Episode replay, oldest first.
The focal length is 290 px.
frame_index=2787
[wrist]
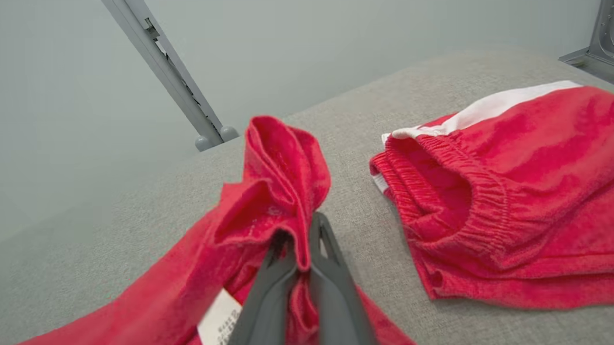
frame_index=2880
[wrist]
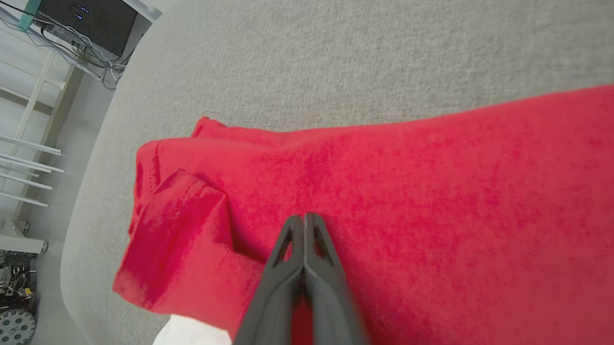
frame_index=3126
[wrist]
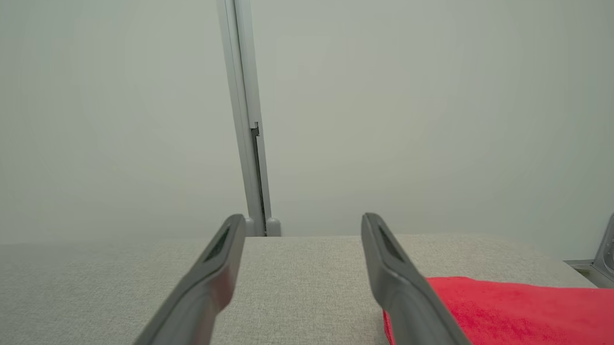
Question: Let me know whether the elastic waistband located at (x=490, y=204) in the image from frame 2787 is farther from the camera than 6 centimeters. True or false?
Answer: True

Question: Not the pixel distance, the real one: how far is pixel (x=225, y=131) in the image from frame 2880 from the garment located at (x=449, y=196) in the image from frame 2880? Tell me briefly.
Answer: About 12.0 centimeters.

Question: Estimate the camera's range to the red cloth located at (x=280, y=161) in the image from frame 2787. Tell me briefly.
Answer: Roughly 11.5 centimeters from the viewpoint.

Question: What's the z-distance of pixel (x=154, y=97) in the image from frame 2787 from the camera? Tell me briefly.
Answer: 65.6 centimeters or so.

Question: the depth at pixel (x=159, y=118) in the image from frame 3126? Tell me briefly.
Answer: It's 72.4 centimeters away.

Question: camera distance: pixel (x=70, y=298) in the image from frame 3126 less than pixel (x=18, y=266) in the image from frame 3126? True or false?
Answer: True

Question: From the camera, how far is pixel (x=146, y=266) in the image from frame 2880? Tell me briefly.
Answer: Maybe 13.0 centimeters.

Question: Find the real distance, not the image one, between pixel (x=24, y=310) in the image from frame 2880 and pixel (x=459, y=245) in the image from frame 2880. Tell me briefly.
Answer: The distance is about 251.5 centimeters.

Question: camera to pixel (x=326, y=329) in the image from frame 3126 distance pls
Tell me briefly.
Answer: Around 26.6 centimeters.

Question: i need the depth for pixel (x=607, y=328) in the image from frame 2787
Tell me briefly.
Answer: Pixel (x=607, y=328) in the image from frame 2787 sits about 12.2 centimeters away.

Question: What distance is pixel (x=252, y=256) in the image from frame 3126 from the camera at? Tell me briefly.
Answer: Approximately 39.6 centimeters.

